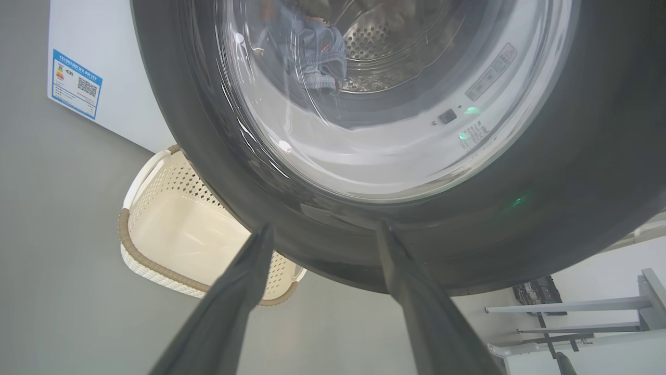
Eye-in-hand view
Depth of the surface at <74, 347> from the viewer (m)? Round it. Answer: 0.31 m
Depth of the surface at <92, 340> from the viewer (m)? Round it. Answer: 0.32 m
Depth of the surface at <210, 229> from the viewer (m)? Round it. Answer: 0.52 m
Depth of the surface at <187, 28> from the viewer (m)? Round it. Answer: 0.26 m
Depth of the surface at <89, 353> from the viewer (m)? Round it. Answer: 0.32 m
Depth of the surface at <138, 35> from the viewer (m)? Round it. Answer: 0.26 m
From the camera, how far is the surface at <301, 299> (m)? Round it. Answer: 0.58 m
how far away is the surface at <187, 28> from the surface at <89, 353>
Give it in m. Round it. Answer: 0.43 m
